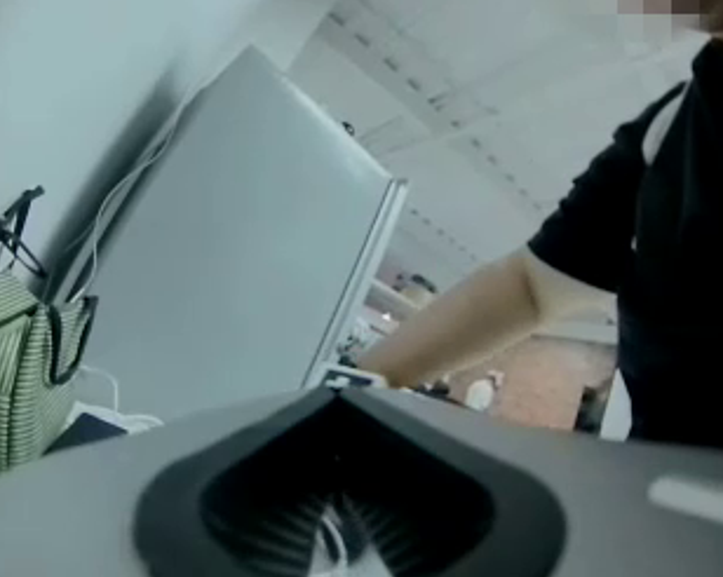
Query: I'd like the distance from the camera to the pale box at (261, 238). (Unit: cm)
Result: 65.8 centimetres
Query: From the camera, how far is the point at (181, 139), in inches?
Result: 20.9 inches
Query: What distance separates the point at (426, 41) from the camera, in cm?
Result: 181.1 centimetres
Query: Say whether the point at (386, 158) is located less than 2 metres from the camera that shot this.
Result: No
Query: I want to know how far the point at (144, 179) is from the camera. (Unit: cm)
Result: 53.5 centimetres
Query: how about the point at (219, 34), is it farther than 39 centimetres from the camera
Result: Yes
